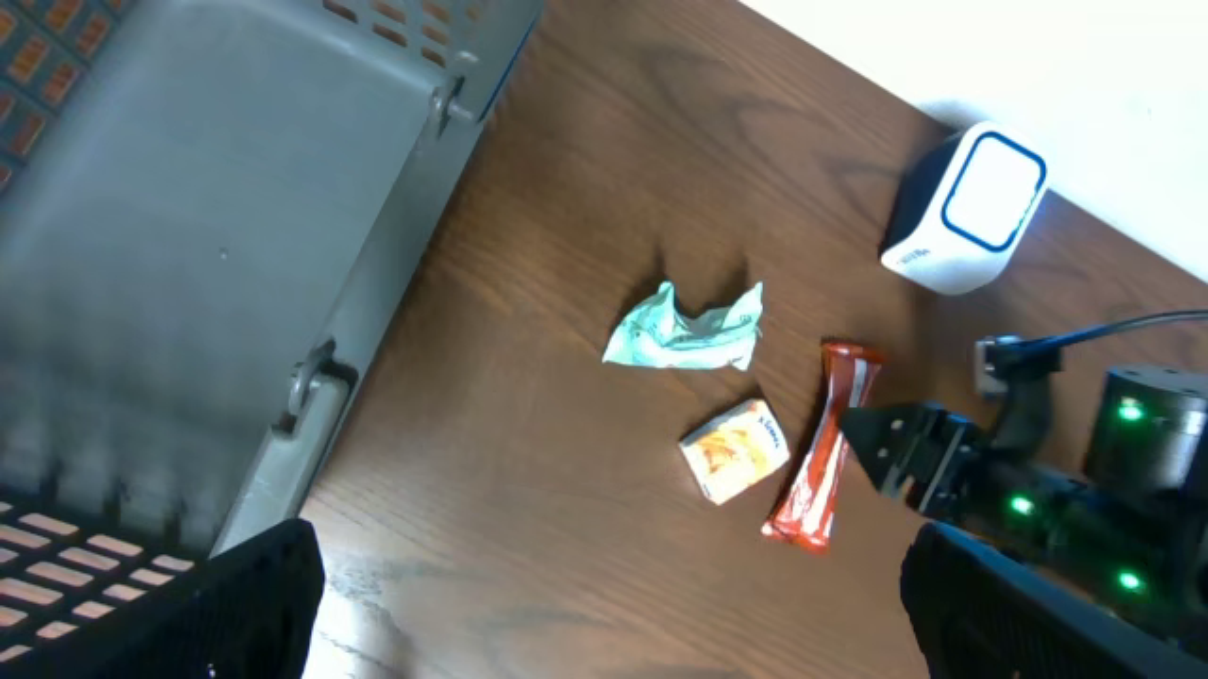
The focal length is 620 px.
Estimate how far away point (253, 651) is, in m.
0.083
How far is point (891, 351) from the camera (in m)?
0.546
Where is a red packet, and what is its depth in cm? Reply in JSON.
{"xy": [799, 521], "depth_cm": 48.8}
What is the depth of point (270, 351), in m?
0.402
